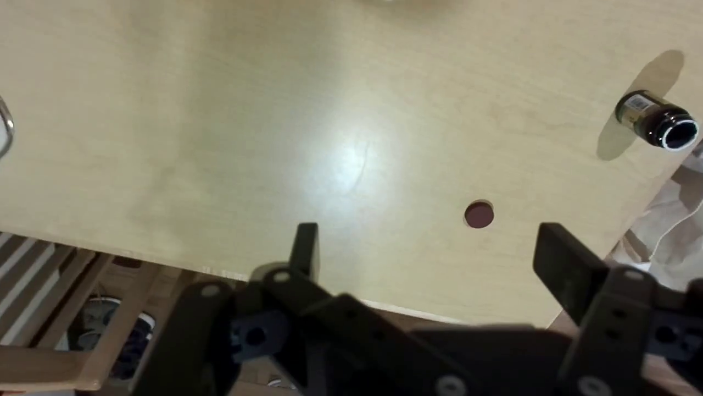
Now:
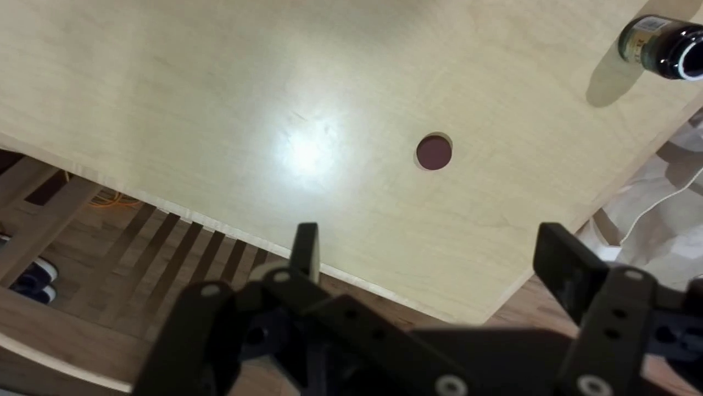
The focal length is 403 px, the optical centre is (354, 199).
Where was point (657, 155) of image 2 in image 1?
[672, 180]
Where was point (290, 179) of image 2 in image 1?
[367, 251]
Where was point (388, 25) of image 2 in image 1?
[428, 135]
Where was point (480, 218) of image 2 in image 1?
[526, 254]
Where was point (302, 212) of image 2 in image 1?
[380, 273]
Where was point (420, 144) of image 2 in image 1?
[467, 210]
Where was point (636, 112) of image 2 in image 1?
[642, 157]
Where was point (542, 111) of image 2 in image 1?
[562, 171]
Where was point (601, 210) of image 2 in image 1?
[629, 231]
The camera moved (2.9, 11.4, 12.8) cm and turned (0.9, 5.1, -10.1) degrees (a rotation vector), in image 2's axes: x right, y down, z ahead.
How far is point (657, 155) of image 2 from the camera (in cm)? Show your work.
In image 1: (672, 180)
Lens distortion: small
Corrected for the turn = (672, 180) rotated by (-0.9, -5.1, 10.1) degrees = (616, 237)
Disparity in y = 237 − 155 = 82 px
Pixels from centre = 237 − 199 = 38 px
Depth = (focal length × move down − pixels from centre × move ahead) ÷ disparity = (403 × 11.4 − 38 × 12.8) ÷ 82 = (4594.2 − 486.4) ÷ 82 = 4107.8 ÷ 82 = 50.1 cm
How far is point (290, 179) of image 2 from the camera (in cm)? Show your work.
In image 1: (367, 251)
Lens distortion: small
Corrected for the turn = (367, 251) rotated by (-0.9, -5.1, 10.1) degrees = (321, 256)
Disparity in y = 256 − 179 = 77 px
Pixels from centre = 256 − 199 = 57 px
Depth = (focal length × move down − pixels from centre × move ahead) ÷ disparity = (403 × 11.4 − 57 × 12.8) ÷ 77 = (4594.2 − 729.6) ÷ 77 = 3864.6 ÷ 77 = 50.2 cm
